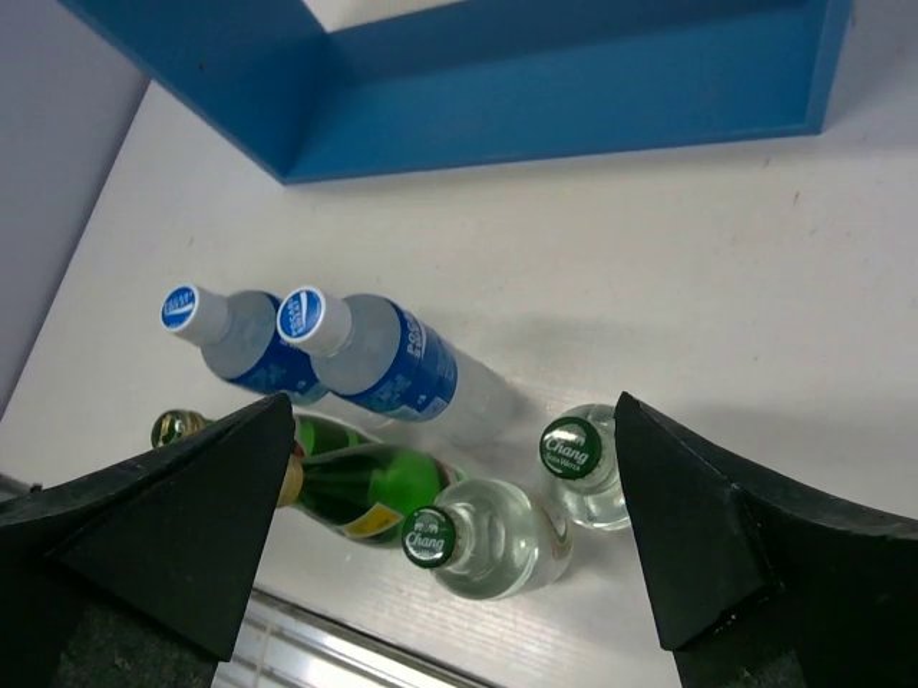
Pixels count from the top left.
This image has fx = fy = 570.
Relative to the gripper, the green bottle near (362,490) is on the left.
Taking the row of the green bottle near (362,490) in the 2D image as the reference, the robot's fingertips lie above it.
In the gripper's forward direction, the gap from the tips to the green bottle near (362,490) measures 5.6 cm.
